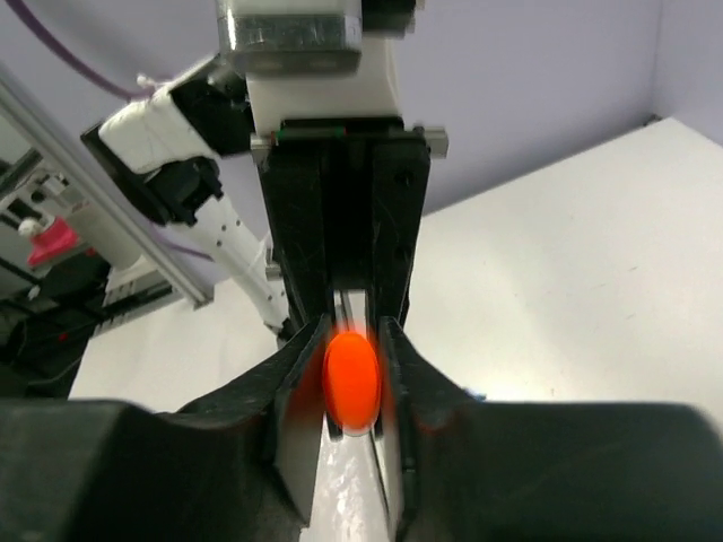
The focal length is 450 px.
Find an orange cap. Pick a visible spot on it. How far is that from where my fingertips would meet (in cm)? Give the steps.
Where the fingertips would meet: at (354, 324), depth: about 14.9 cm
Orange cap: at (353, 381), depth: about 12.2 cm
Forward = object depth - fingertip depth = 12.2 - 14.9 = -2.7 cm
Right of the fingertips: about 0.1 cm
Down from the fingertips: about 1.2 cm
Distance = sqrt(forward^2 + right^2 + down^2) = sqrt((-2.7)^2 + 0.1^2 + 1.2^2) = 3.0 cm
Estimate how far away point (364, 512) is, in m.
0.550
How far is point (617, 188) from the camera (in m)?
0.770
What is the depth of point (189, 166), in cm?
48.3
